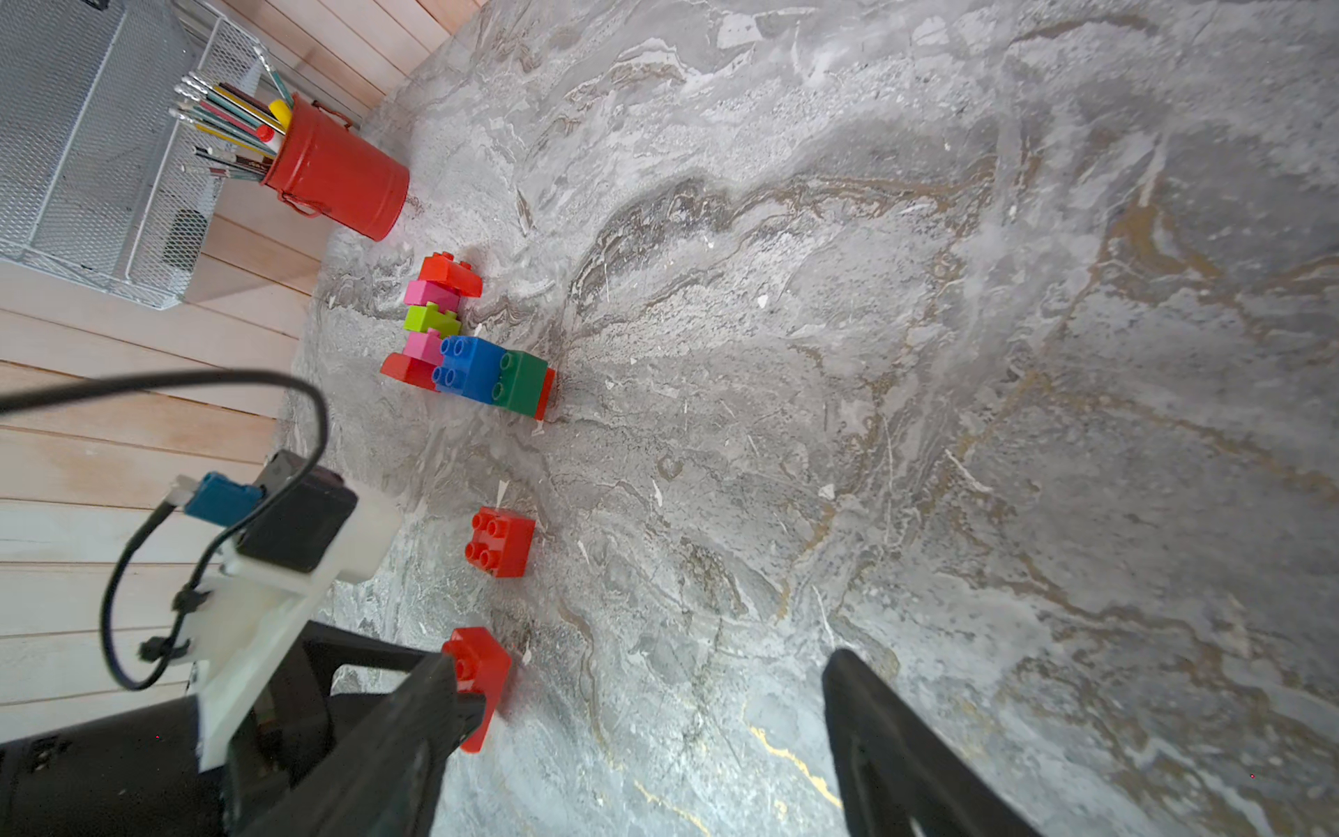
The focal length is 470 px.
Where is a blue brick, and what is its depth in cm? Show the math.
Position in the image: (467, 373)
Edge pixels: (461, 395), (476, 338)
Apparent span = √((476 − 461)² + (395 − 338)²) = 59 px
Actual span ≈ 3.1 cm
Distance = focal length × actual span ÷ apparent span = 470 × 3.1 ÷ 59 = 24.7 cm
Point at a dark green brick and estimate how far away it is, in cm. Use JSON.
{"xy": [518, 388], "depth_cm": 26.7}
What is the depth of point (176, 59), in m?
0.54
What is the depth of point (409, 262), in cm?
49.8
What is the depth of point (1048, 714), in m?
0.13
